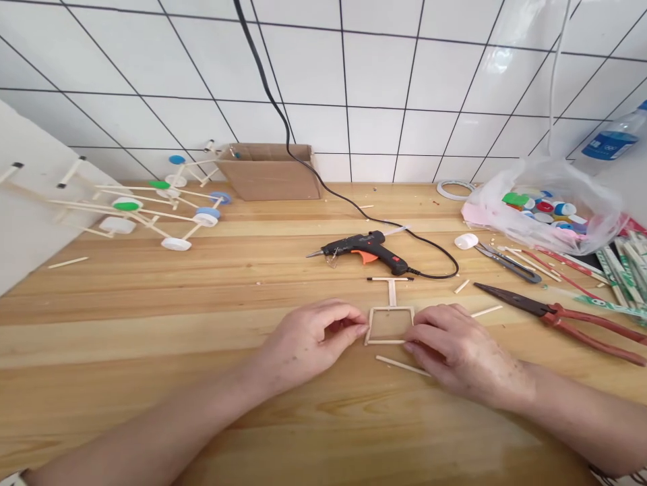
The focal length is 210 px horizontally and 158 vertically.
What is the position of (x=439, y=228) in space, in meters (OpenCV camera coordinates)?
(0.213, -0.037, 0.351)

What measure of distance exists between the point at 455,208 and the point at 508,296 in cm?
24.4

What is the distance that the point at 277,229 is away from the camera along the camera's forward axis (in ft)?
1.340

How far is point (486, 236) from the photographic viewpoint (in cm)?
31.6

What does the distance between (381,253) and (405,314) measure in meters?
0.115

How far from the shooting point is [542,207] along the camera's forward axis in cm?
32.9

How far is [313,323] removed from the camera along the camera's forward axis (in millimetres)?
193

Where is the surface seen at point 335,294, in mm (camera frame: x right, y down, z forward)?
(18, 92, 294)

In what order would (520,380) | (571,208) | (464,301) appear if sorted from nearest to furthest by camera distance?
(520,380)
(464,301)
(571,208)

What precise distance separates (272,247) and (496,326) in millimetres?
357

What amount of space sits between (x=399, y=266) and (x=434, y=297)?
0.074 metres

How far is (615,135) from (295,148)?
58.4cm

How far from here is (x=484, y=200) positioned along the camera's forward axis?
30.9 cm

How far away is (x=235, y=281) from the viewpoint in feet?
1.117

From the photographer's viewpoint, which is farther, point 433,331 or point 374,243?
point 374,243

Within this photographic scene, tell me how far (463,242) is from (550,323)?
0.577 ft

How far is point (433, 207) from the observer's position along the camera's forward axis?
15.45 inches

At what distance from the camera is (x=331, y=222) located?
40.2 centimetres

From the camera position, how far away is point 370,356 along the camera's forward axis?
22.9 centimetres

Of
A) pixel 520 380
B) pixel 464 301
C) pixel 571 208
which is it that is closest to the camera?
pixel 520 380

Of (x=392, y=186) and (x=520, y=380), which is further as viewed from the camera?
(x=392, y=186)

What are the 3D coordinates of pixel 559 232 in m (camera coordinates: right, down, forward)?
(0.370, -0.024, 0.246)

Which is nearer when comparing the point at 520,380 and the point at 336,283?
the point at 520,380
